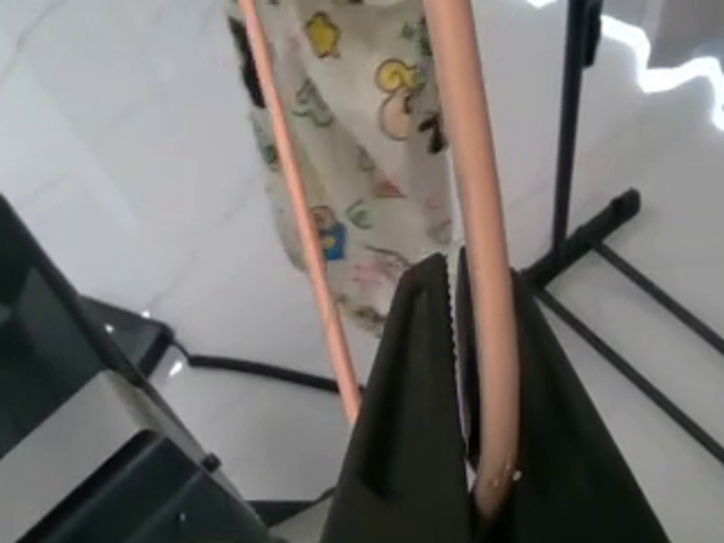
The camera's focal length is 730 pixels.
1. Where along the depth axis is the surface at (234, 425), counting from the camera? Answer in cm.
121.8 centimetres
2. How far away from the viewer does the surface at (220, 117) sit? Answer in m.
1.587 metres
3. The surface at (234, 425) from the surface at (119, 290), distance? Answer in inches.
14.9 inches
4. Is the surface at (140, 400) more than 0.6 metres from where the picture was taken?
No
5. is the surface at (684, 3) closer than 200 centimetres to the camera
Yes
